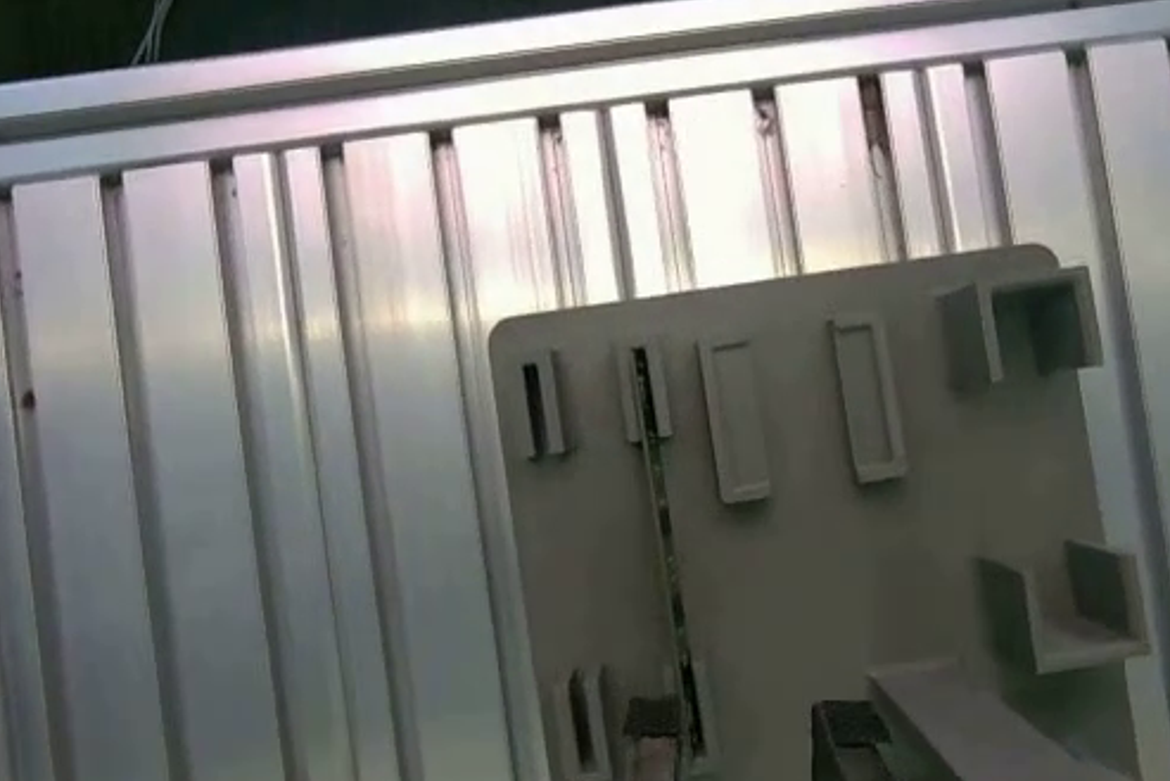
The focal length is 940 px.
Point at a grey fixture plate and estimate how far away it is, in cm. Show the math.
Position in the image: (881, 440)
Edge pixels: (531, 627), (1094, 547)
Size in pixels = √((1094 - 531)² + (627 - 547)²) = 569 px
Physical size ≈ 19.5 cm
Distance from the camera = focal length × physical size / size in pixels = 940 × 19.5 / 569 = 32.2 cm
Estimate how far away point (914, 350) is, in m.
0.34
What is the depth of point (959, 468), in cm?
33.3
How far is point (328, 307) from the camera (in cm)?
33.8
